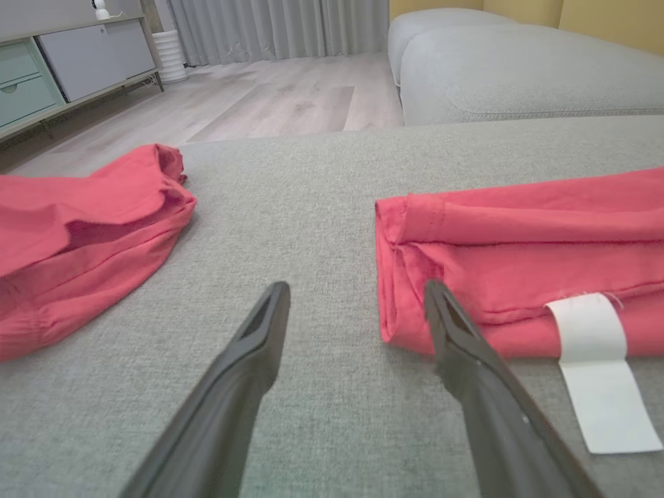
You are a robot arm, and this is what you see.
Which one is deeper in the image, the spot at pixel <570, 375> or the spot at pixel <281, 205>? Return JSON. -> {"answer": "spot at pixel <281, 205>"}
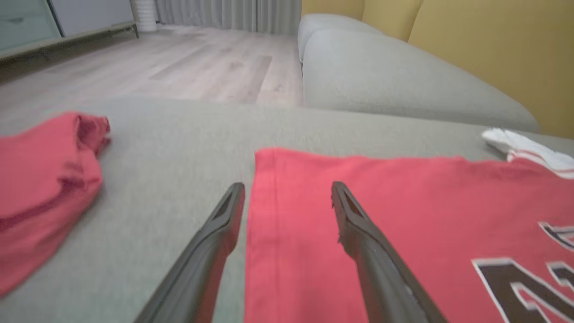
Which one is deeper in the image, the spot at pixel <343, 146> or the spot at pixel <231, 39>? Return JSON. -> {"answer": "spot at pixel <231, 39>"}
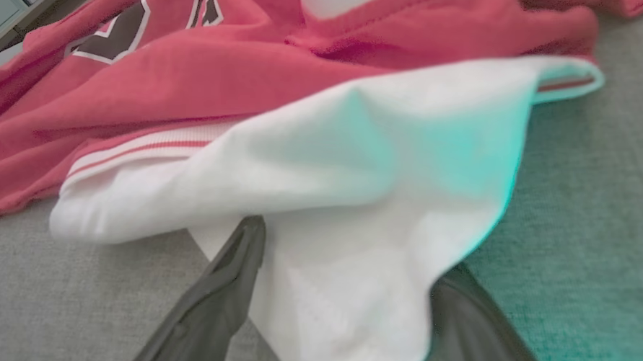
Which one is deeper in the image, the spot at pixel <60, 67> or the spot at pixel <114, 169>? Return JSON. -> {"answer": "spot at pixel <60, 67>"}
